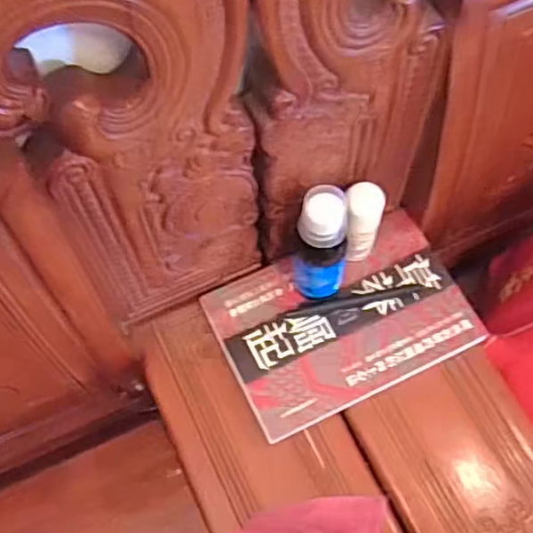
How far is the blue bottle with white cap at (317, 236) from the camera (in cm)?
57.0
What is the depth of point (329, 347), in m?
0.610
